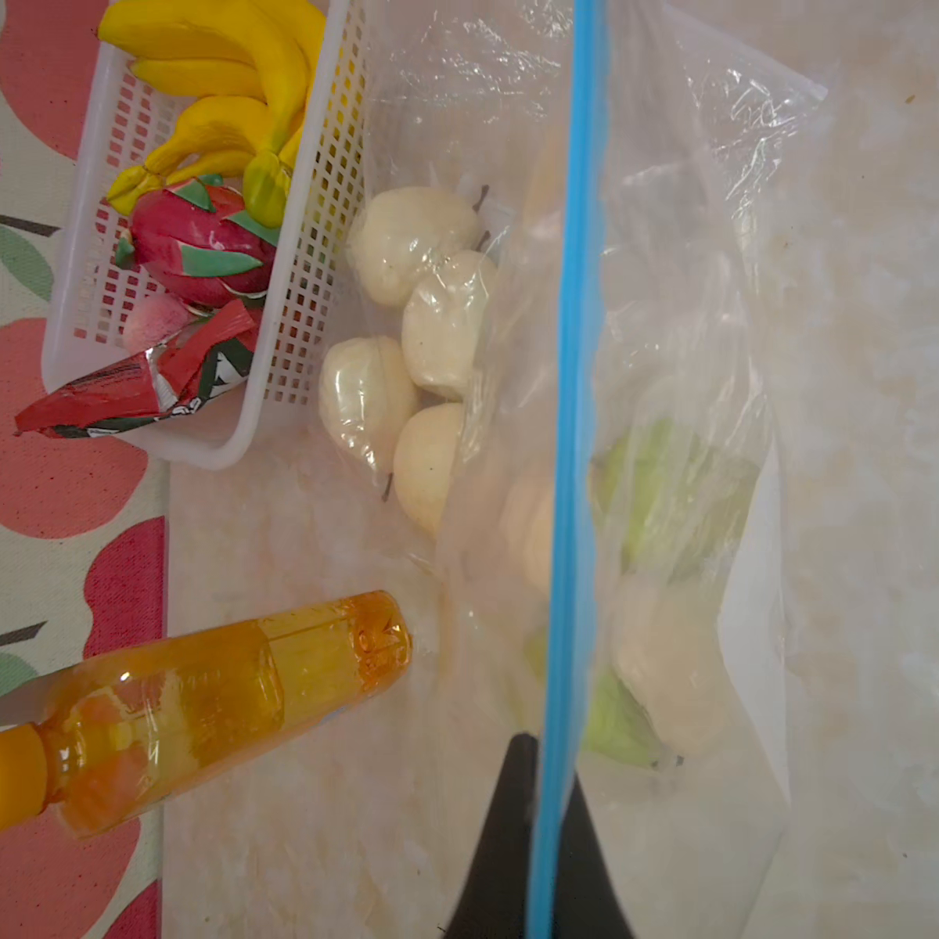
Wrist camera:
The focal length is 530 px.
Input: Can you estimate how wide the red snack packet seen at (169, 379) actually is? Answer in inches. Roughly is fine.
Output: approx. 2 inches
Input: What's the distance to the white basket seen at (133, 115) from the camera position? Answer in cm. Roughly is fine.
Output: approx. 44 centimetres
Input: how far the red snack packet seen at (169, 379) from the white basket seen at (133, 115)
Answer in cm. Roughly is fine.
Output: approx. 28 centimetres
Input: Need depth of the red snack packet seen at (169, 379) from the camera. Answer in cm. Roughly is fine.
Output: approx. 32 centimetres
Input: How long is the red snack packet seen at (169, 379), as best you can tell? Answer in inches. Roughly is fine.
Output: approx. 5 inches
